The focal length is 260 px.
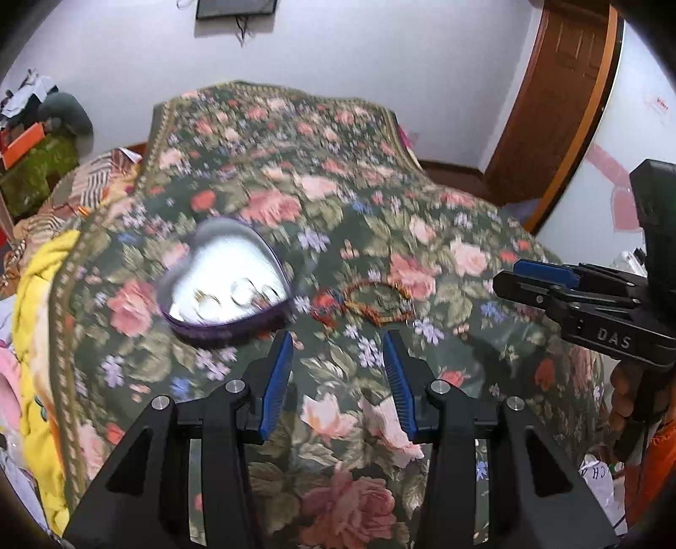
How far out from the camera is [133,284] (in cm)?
17.9

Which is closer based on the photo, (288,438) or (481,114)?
(288,438)

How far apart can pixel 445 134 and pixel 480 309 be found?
197.6 centimetres

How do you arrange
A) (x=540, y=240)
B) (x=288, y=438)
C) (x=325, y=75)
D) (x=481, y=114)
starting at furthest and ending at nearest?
(x=481, y=114), (x=325, y=75), (x=540, y=240), (x=288, y=438)

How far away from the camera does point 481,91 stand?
4.640 feet

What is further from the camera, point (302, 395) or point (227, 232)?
point (227, 232)

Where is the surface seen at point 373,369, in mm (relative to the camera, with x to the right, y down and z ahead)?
(25, 73, 184)

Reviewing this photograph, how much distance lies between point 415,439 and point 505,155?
2353 mm

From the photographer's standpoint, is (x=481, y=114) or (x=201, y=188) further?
(x=481, y=114)

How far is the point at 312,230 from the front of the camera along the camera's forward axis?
24.0cm

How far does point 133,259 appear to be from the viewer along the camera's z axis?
197 millimetres

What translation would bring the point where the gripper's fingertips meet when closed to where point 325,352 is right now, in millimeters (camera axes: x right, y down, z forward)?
(-10, 25, 56)

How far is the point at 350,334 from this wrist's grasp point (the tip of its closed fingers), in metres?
0.073

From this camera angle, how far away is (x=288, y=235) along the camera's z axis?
0.768ft

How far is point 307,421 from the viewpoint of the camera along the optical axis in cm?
14.8

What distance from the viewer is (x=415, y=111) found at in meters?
1.488

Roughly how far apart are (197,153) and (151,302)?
40.4cm

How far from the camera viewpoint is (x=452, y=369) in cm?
18.8

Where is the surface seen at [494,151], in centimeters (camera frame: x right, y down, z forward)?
(135.0, -105.1, 178.9)

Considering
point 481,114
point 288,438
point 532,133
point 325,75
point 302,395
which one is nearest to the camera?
point 288,438

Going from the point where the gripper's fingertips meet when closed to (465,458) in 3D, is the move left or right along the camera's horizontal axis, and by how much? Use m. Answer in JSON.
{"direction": "right", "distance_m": 0.031}

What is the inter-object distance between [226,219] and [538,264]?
260 millimetres

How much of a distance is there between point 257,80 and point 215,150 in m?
0.995

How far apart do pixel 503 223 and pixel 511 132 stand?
2013 millimetres

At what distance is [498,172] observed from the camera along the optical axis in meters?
1.802

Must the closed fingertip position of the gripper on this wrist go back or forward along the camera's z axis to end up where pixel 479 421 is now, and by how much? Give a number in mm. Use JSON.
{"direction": "back", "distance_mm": 72}

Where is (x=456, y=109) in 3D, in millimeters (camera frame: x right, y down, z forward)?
(880, -1222, 1528)
